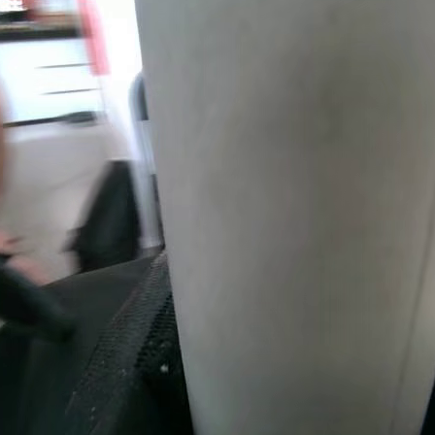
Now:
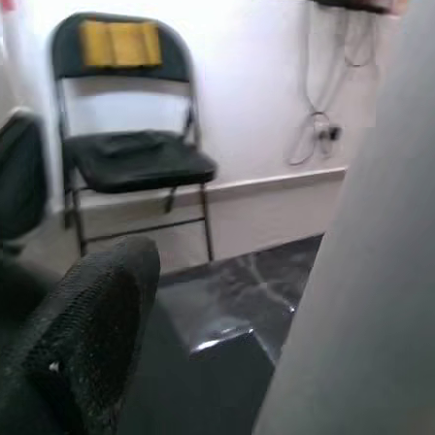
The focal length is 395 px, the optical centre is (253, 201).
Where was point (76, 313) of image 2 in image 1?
on the gripper
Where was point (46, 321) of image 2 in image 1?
on the gripper
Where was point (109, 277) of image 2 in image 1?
on the gripper
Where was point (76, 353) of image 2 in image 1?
on the gripper
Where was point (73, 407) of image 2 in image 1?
on the gripper
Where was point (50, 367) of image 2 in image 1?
on the gripper
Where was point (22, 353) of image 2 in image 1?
on the gripper
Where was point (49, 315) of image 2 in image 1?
on the gripper
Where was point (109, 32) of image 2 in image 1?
hidden
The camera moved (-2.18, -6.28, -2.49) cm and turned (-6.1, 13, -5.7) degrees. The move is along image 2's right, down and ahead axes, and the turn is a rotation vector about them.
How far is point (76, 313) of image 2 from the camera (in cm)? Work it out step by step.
In image 1: it moves with the camera, so can't triangulate
Estimated depth: about 6.4 cm
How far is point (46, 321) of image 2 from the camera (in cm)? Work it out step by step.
In image 1: it moves with the camera, so can't triangulate
Estimated depth: about 6.2 cm
